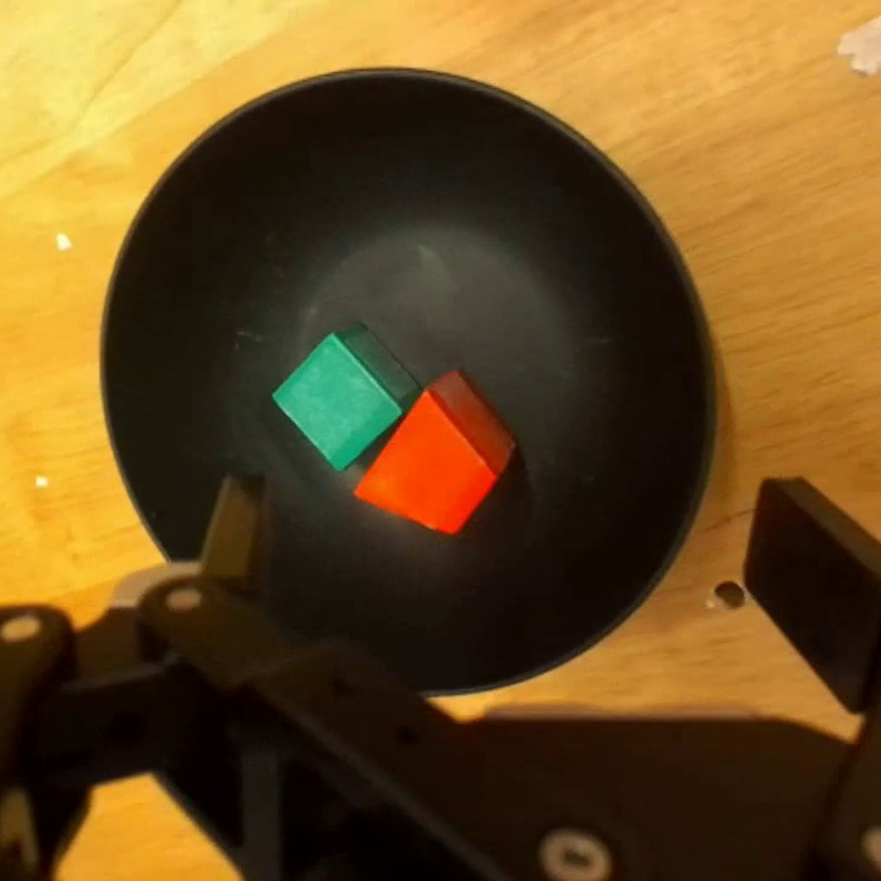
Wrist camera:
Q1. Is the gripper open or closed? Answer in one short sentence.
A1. The gripper is open, with its fingers spread apart.

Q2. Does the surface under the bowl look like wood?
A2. Yes, it looks like wood.

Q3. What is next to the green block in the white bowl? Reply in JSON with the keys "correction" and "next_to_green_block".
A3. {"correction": "The bowl is black, not white.", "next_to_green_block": "a red-orange block"}

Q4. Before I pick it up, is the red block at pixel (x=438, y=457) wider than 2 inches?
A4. Nope.

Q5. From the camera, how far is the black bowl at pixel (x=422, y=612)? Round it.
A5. 11 inches.

